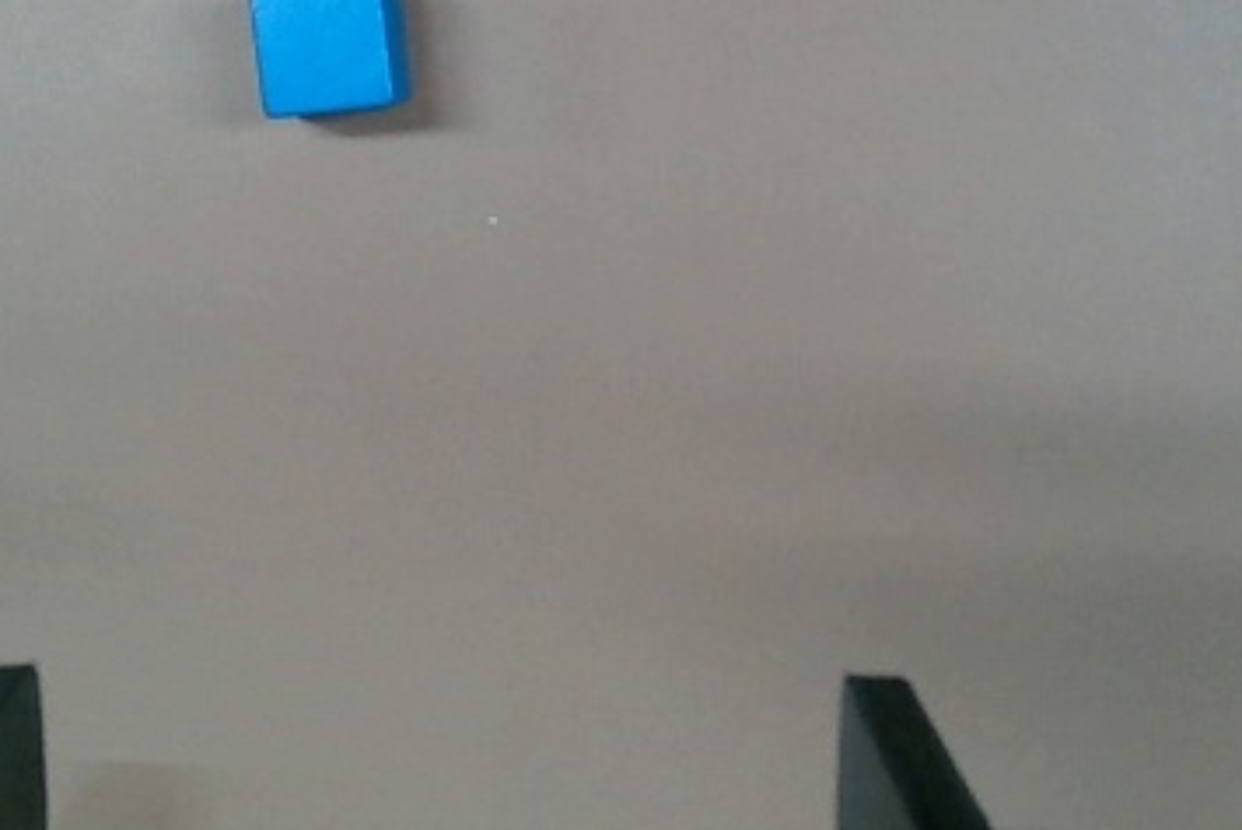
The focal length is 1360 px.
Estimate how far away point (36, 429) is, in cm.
56.0
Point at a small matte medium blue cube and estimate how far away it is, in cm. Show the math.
Location: (330, 33)
Opposite edges: (255, 53), (405, 35)
Size in the image = √((405 − 255)² + (53 − 35)²) = 151 px
Real size ≈ 5.5 cm
Distance from the camera = focal length × real size / size in the image = 1360 × 5.5 / 151 = 49.5 cm
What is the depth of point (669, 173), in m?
0.542
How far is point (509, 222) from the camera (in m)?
0.546
